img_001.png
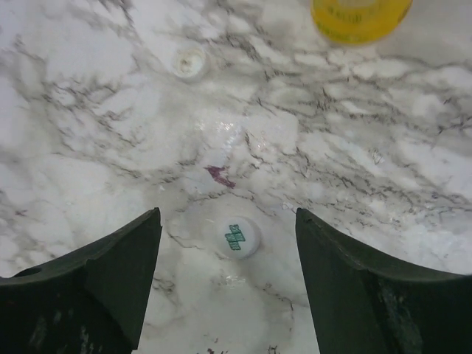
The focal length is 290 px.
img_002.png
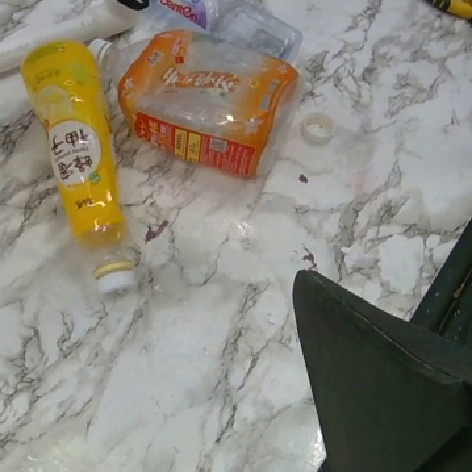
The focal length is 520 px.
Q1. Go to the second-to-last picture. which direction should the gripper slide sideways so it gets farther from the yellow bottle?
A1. left

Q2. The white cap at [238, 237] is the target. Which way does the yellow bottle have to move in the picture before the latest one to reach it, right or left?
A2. left

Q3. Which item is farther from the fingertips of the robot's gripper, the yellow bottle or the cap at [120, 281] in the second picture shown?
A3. yellow bottle

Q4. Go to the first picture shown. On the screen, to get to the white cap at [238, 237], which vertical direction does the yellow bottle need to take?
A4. down

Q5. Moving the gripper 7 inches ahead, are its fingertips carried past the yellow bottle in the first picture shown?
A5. yes

